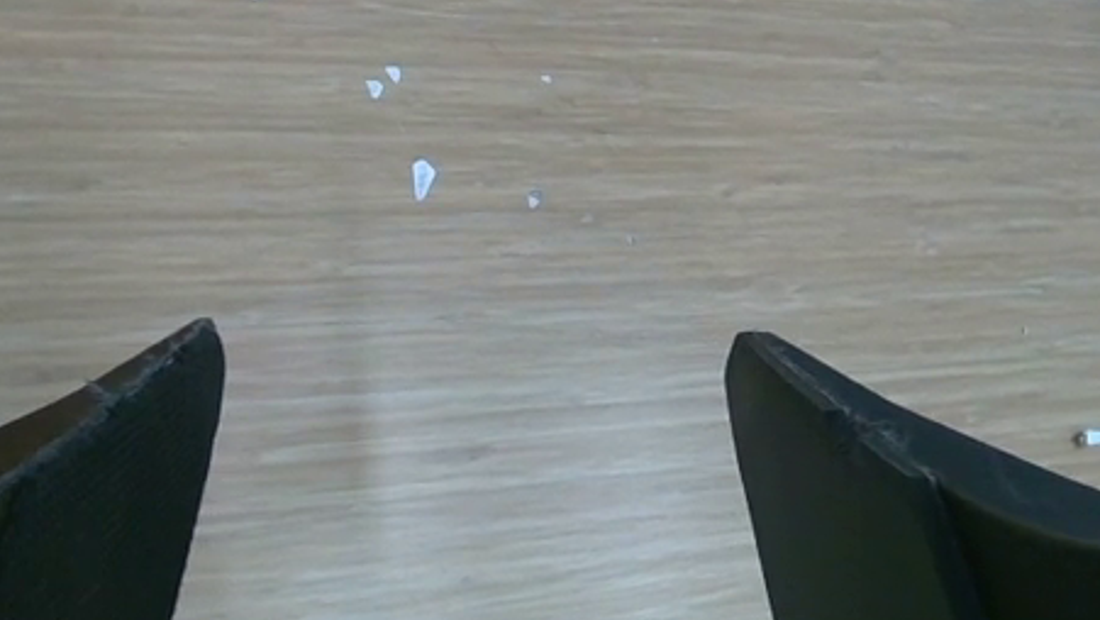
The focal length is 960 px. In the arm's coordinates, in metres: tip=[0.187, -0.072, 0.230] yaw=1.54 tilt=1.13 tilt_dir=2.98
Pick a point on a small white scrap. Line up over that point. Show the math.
Small white scrap: pixel (423, 172)
Spot straight below the gripper: (331, 414)
Error right in the picture ≈ 0.032 m
Error up in the picture ≈ 0.096 m
Picture right, in the arm's axes = (cos(yaw), sin(yaw)) = (cos(1.54), sin(1.54)) = (0.031, 1.000)
Picture up, in the arm's axes = (-sin(yaw), cos(yaw)) = (-1.000, 0.031)
Move = error right · picture right + error up · picture up = 0.032 · (0.031, 1.000) + 0.096 · (-1.000, 0.031) = (-0.095, 0.035) m
New position = tip + move = (0.187, -0.072) + (-0.095, 0.035) = (0.092, -0.037) m
Distance to move = √((-0.095)² + 0.035²) = 0.101 m
Lined up already (within 0.02 m)? 0.101 ≥ 0.02, so no
